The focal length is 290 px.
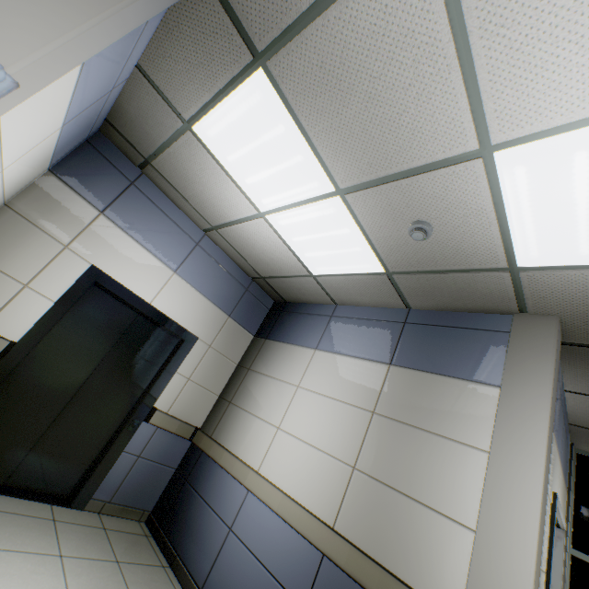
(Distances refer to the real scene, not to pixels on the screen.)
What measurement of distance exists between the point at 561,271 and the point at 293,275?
102 inches

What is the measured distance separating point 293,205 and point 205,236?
69.2 inches

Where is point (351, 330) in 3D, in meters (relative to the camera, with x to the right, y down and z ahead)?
(0.68, 0.44, 3.53)

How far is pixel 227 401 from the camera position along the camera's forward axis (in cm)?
402

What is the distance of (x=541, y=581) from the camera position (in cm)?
211

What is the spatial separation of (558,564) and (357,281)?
3.65 meters

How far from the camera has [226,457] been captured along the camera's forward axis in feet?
11.0

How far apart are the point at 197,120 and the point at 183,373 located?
2.92 meters

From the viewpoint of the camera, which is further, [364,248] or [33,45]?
[364,248]

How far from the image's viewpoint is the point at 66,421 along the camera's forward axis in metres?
3.10

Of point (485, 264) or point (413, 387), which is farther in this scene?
point (413, 387)

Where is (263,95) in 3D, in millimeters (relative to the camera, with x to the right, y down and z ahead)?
(-204, -1317, 1946)

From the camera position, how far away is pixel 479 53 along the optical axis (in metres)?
1.31

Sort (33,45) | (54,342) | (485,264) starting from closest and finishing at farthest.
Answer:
(33,45) → (485,264) → (54,342)

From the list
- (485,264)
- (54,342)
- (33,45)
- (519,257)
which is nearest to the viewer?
(33,45)

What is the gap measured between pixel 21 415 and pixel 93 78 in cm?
305

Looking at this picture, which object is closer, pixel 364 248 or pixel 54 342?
pixel 364 248

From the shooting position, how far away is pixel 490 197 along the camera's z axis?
181 centimetres

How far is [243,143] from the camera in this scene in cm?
237

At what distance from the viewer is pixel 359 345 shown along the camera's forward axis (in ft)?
10.9

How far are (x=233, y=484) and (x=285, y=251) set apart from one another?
2.61 m

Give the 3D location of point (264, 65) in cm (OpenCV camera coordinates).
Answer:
(-18, -140, 180)

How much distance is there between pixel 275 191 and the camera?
2.67 m
